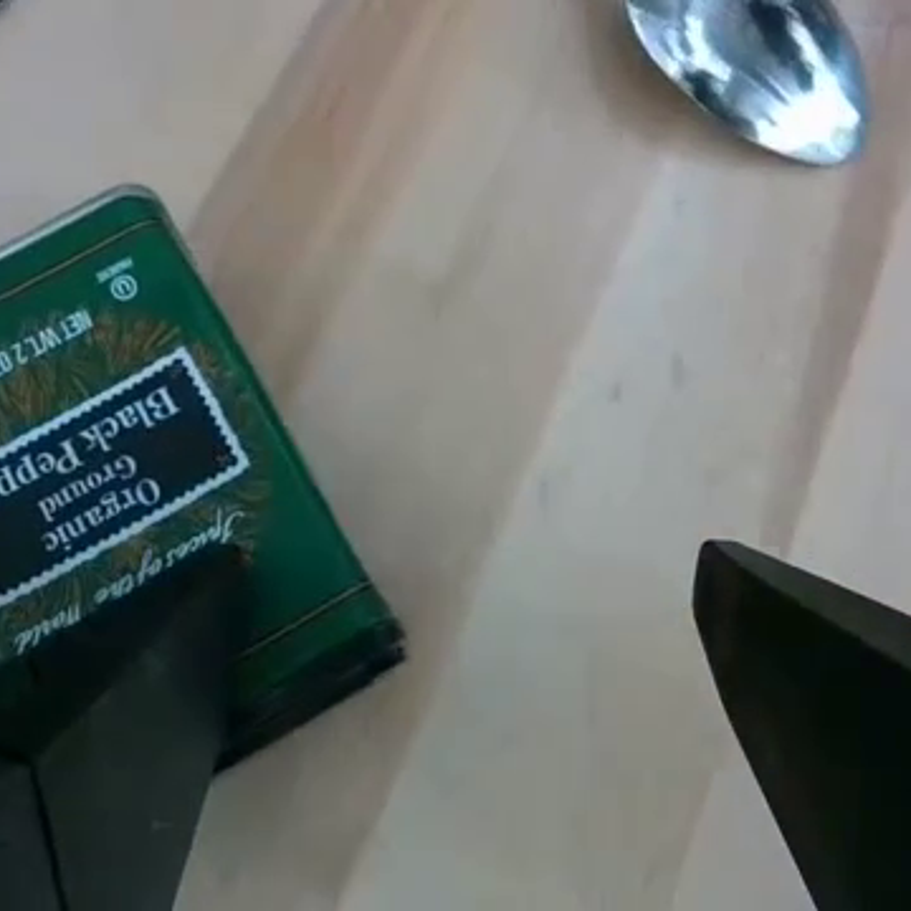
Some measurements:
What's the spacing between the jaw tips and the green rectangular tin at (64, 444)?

2.4 inches.

